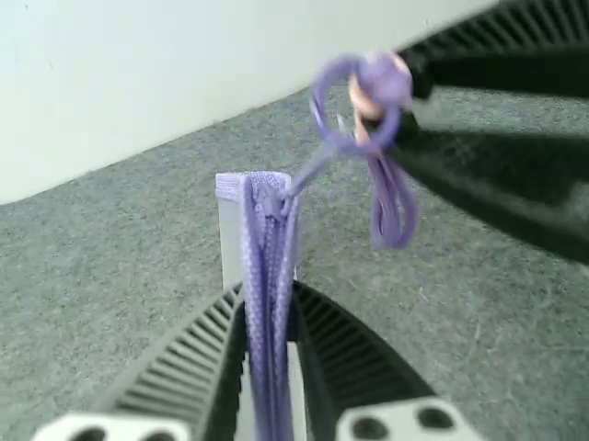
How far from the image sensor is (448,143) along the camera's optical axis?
10.4cm

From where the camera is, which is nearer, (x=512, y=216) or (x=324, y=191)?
(x=512, y=216)

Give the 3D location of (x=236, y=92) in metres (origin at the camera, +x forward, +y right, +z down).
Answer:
(0.526, -0.071, -0.164)

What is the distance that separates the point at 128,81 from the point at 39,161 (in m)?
0.132

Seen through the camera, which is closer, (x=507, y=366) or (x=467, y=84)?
(x=467, y=84)

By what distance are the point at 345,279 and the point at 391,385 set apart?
293 millimetres

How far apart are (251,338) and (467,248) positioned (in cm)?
32.2

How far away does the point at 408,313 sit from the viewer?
1.147 feet

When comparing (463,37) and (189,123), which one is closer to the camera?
(463,37)

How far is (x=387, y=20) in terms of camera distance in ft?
1.895

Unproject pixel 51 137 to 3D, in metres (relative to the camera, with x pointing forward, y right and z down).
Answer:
(0.446, -0.257, -0.090)

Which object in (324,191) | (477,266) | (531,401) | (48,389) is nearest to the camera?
(531,401)

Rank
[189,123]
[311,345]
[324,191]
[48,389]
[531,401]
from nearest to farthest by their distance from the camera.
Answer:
[311,345] → [531,401] → [48,389] → [324,191] → [189,123]

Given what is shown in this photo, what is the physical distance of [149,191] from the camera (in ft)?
1.526

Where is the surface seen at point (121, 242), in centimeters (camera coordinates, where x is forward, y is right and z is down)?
(42.1, -17.4, 2.1)

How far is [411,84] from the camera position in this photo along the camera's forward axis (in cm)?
11.6

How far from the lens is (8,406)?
1.056ft

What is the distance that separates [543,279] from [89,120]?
47.7 cm

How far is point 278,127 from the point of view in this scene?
52.4 centimetres

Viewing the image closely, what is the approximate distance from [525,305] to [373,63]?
12.43 inches

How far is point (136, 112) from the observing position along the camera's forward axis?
476 millimetres

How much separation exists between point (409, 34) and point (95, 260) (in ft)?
1.730

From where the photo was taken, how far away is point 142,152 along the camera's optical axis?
0.510 meters
